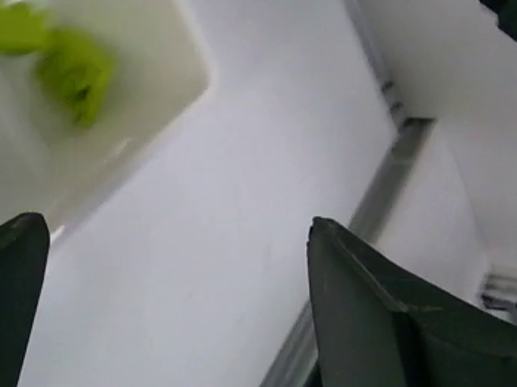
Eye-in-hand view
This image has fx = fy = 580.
Query: In the photo, does the small yellow-green plastic brick at (12, 28) appear to the left of the hand? Yes or no?
Result: yes
Query: How far to go forward till I'm level with the small yellow-green plastic brick at (12, 28)? Round it.
Result: Counting only the direction the gripper points, the small yellow-green plastic brick at (12, 28) is ahead of the jaw tips by 0.14 m.
